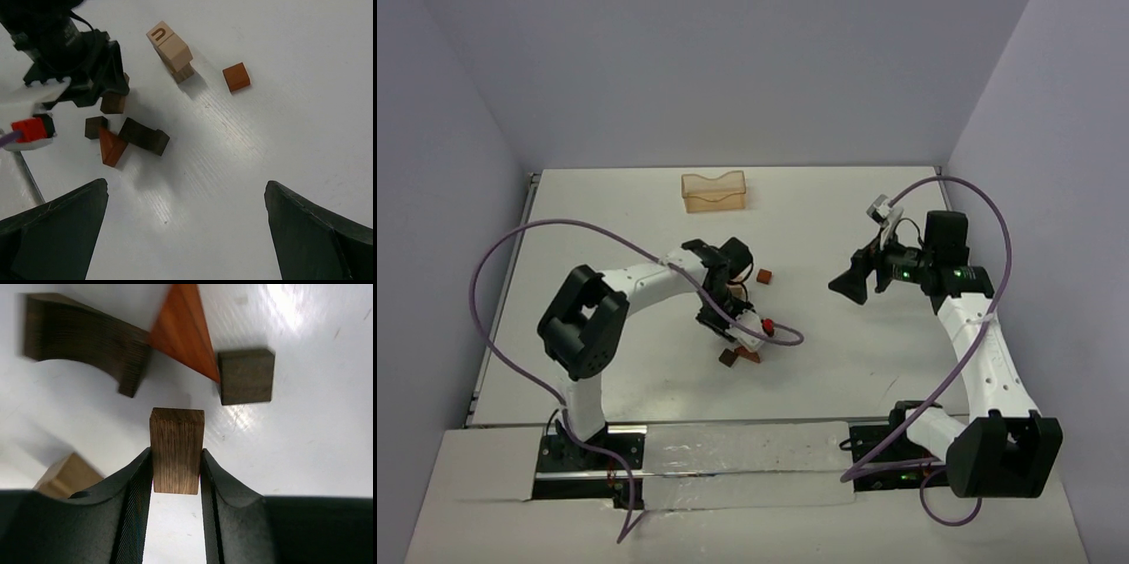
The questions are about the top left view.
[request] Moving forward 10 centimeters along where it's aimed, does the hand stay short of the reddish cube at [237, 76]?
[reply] Yes
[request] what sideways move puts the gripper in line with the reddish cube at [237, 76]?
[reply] Right by 0.060 meters
